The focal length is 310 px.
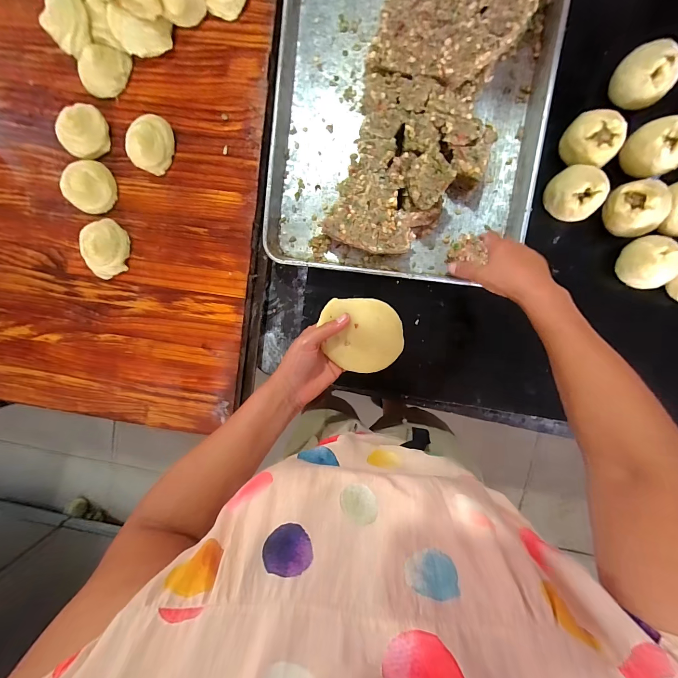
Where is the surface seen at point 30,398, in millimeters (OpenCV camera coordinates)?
(-570, 111, 580)

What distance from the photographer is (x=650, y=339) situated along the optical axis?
56.3 cm

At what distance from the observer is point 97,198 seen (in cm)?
50.7

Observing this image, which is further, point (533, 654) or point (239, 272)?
point (239, 272)

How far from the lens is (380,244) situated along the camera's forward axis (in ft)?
1.586

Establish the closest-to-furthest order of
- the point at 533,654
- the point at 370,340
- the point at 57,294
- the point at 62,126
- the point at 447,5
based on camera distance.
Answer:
the point at 533,654, the point at 370,340, the point at 447,5, the point at 62,126, the point at 57,294

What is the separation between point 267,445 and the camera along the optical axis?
0.373m

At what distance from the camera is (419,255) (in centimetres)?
53.2

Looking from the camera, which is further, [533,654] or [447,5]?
[447,5]

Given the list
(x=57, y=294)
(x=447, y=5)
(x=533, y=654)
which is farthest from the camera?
(x=57, y=294)

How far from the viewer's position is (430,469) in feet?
1.204

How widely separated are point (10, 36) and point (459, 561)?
934 millimetres

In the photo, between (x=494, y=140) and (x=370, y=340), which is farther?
(x=494, y=140)

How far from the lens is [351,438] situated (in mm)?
405

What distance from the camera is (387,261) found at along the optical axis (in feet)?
1.734

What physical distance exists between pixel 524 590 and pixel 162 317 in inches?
23.00

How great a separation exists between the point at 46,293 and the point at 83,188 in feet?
0.683

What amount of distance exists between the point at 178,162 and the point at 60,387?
459 mm

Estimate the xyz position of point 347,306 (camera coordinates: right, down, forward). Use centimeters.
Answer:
(1.1, -3.9, 37.9)

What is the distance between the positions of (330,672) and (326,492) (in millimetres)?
112

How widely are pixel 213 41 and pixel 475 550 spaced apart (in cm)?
73.1

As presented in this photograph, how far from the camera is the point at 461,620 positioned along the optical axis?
18.7cm

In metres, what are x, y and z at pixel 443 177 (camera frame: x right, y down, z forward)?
(0.147, -0.227, 0.442)
